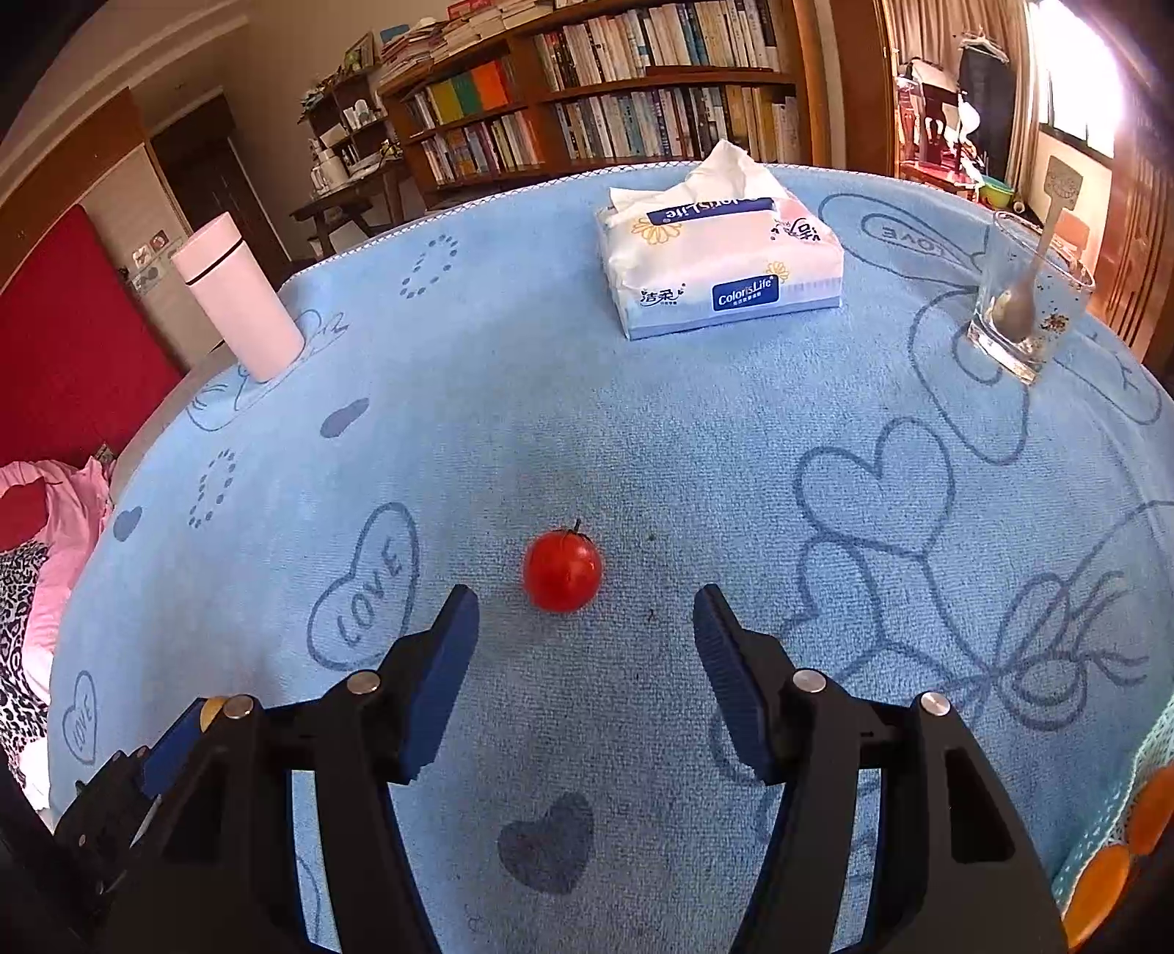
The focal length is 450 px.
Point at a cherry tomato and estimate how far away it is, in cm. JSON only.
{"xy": [564, 564], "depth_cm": 14.3}
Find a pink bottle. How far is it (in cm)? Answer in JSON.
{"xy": [238, 279], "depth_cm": 26.3}
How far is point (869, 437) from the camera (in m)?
0.158
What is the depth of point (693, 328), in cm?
21.7
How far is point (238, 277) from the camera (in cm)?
26.2
